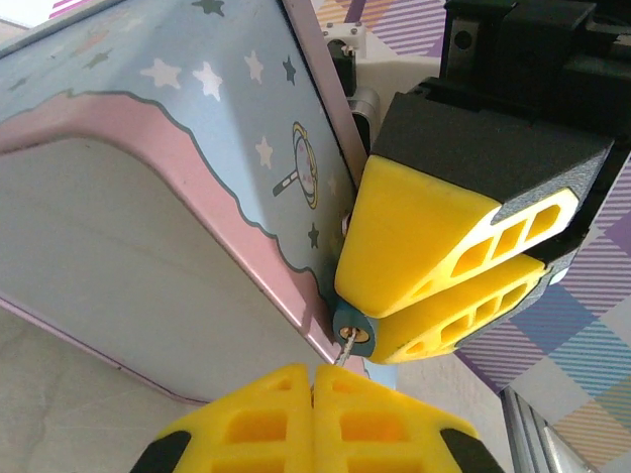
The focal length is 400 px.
Need depth of the spot at (263, 268) from the camera. Round it. Say it as you would aloud.
nine centimetres
Need depth of the pastel box seen at (144, 187) from the camera. Round it. Say it as you would aloud.
seven centimetres
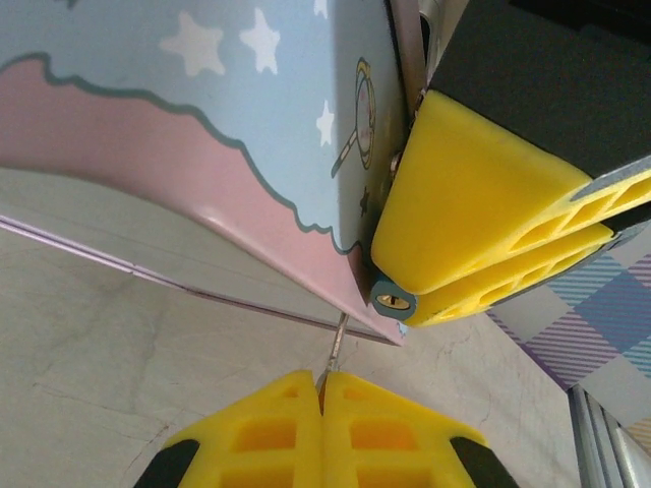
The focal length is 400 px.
Need depth of the spot at (538, 452) from the camera. Round it. Say it as you would aloud.
thirty-eight centimetres
Need depth of the spot at (77, 438) from the camera. Round it. Say it as you would aloud.
sixteen centimetres
